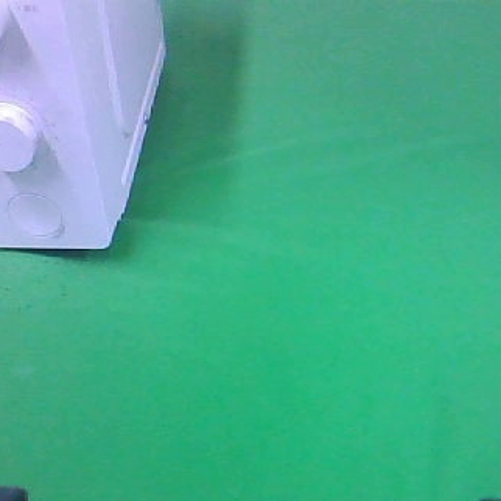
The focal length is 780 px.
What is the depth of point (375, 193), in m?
0.592
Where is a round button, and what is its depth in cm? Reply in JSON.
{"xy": [33, 213], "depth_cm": 50.6}
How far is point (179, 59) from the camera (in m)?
0.729
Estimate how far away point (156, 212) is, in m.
0.579
